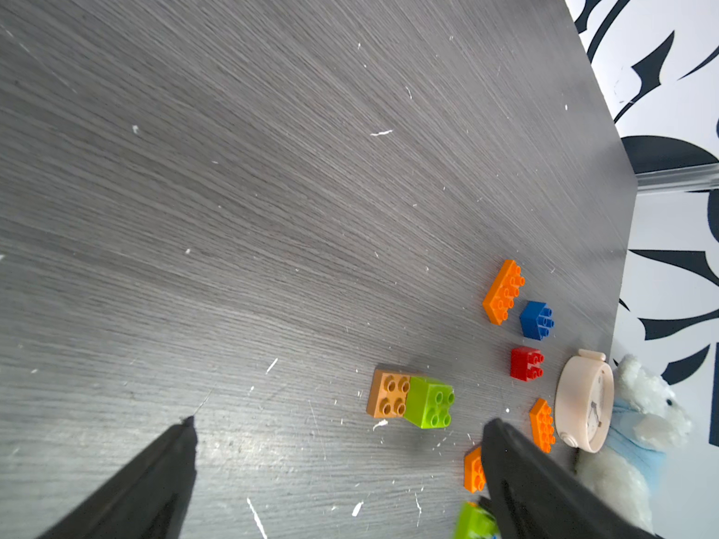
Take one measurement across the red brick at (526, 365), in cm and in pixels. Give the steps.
Actual size ≈ 3.7 cm
Opposite edges: (526, 381), (527, 347)
Size in the image = √((527 − 526)² + (381 − 347)²) = 34 px
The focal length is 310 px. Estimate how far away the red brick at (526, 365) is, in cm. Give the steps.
Distance = focal length × actual size / size in the image = 310 × 3.7 / 34 = 33.7 cm
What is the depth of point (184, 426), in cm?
9.4
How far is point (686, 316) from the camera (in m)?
0.611
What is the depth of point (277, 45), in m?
0.186
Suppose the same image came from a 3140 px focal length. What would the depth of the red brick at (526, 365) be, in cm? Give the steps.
Distance = focal length × actual size / size in the image = 3140 × 3.7 / 34 = 341.7 cm
